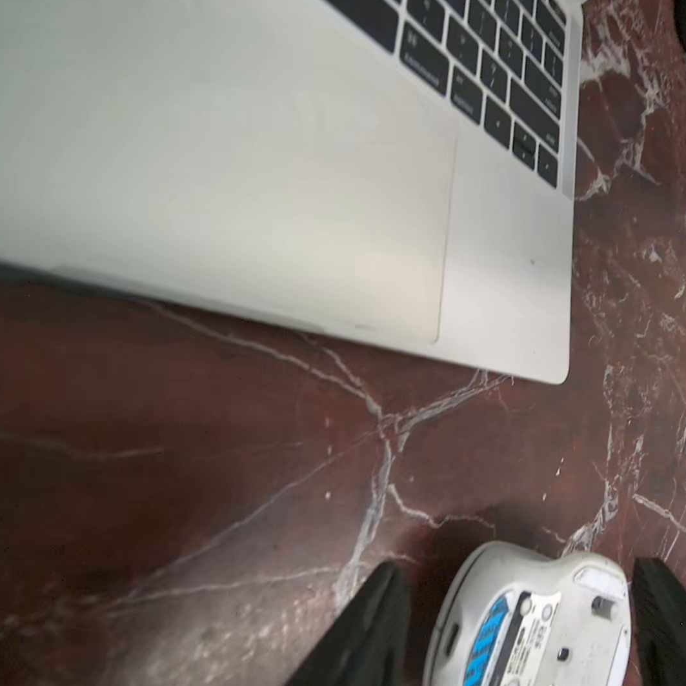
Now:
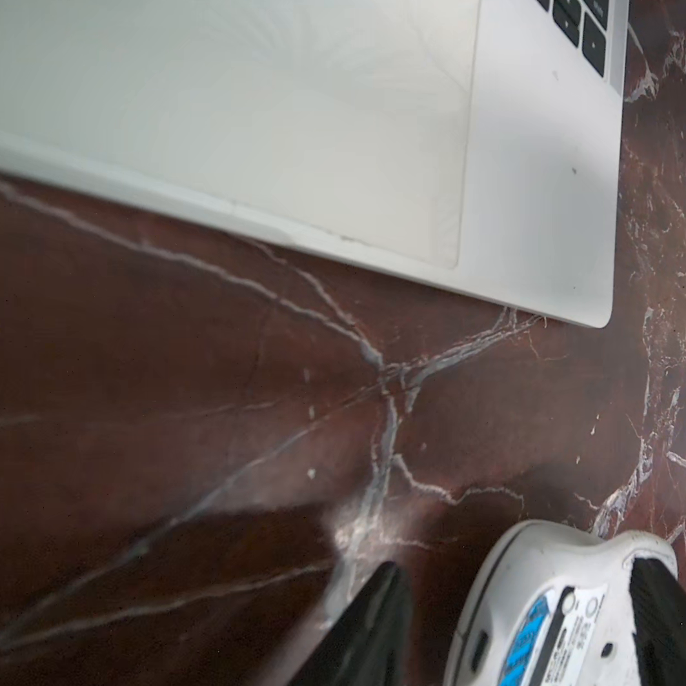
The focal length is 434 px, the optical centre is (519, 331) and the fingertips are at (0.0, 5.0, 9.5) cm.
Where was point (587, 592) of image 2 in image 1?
[542, 598]
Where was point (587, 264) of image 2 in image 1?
[545, 333]
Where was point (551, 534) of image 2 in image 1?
[513, 551]
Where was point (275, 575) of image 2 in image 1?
[300, 571]
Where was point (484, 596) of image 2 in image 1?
[457, 597]
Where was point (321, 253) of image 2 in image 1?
[340, 337]
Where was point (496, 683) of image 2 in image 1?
[465, 666]
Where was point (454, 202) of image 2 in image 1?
[435, 294]
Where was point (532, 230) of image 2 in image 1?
[497, 310]
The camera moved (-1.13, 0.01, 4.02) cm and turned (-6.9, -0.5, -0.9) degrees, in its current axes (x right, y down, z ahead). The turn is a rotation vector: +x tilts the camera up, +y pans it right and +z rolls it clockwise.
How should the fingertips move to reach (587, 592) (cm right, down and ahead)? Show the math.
Match in image 1: (542, 598)
Lens distortion: small
Without the rotation = (542, 598) rotated by (6.9, 0.5, 0.9) degrees = (541, 531)
Parallax in y = 531 − 592 = -61 px
Pixels from centre = 531 − 331 = 200 px
Depth = (focal length × move down − pixels from centre × move ahead) / parallax = (434 × 0.01 − 200 × 4.02) / (-61) = (4.34 − 804) / (-61) = -799.66 / (-61) = 13.1 cm
Right of the camera ≈ 2.1 cm
Down from the camera ≈ 7.4 cm
Offset = (right, down, depth) − fingertips = (2.1, 7.4, 13.1) − (0.0, 5.0, 9.5) = (2.1, 2.4, 3.6) cm
Is that point where the fingertips would close? no
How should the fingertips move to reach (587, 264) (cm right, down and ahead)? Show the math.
Match in image 1: (545, 333)
Lens distortion: small
Without the rotation = (545, 333) rotated by (6.9, 0.5, 0.9) degrees = (549, 281)
Parallax in x = 549 − 587 = -38 px
Pixels from centre = 549 − 519 = 30 px
Depth = (focal length × move right − pixels from centre × move ahead) / parallax = (434 × (-1.13) − 30 × 4.02) / (-38) = (-490.42 − 120.6) / (-38) = -611.02 / (-38) = 16.1 cm
Right of the camera ≈ 2.5 cm
Down from the camera ≈ -2.3 cm
Offset = (right, down, depth) − fingertips = (2.5, -2.3, 16.1) − (0.0, 5.0, 9.5) = (2.5, -7.3, 6.6) cm
Is that point where the fingertips would close? no
